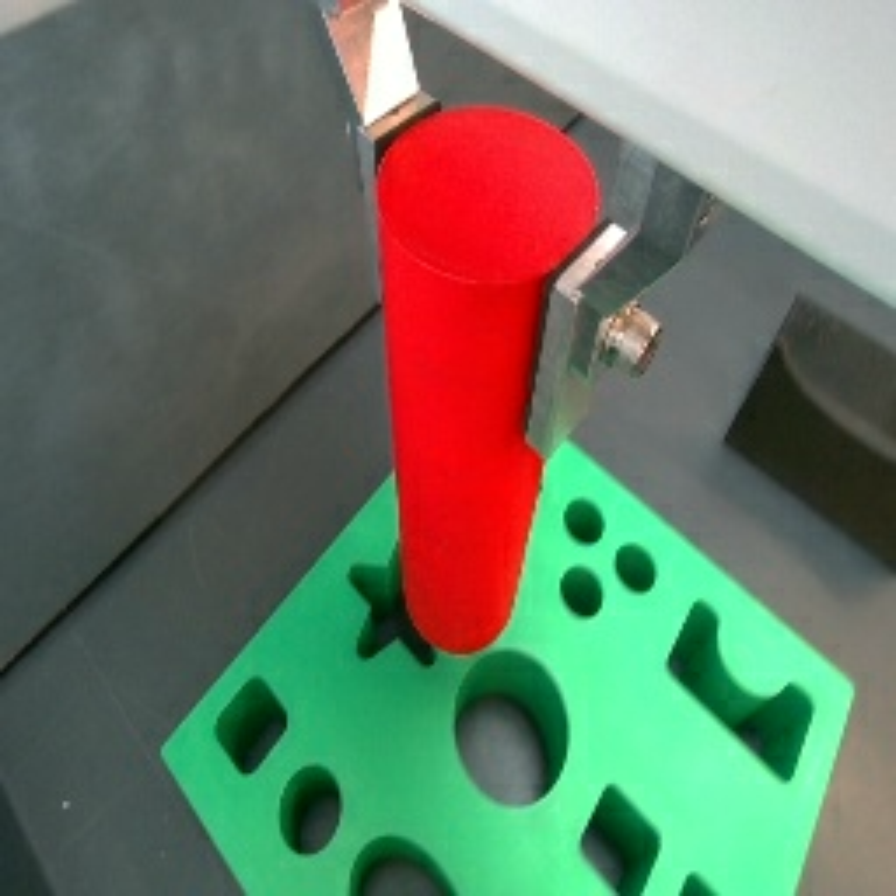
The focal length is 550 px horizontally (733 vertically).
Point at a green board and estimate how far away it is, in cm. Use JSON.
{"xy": [691, 740], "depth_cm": 24.5}
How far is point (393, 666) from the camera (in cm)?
25.8
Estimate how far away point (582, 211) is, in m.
0.117
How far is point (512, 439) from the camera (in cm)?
14.0
